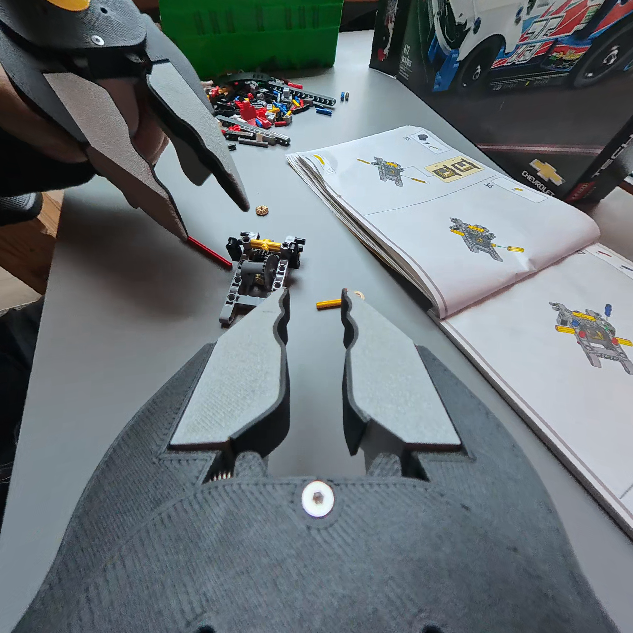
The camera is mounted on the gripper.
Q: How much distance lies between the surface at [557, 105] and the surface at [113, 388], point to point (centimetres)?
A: around 44.6 cm
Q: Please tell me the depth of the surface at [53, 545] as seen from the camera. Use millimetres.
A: around 129 mm
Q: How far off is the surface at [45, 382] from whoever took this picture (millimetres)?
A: around 172 mm
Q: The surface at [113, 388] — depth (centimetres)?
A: around 17.1 cm
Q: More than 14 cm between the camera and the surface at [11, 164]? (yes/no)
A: yes
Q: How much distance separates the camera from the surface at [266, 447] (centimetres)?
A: around 7.2 cm
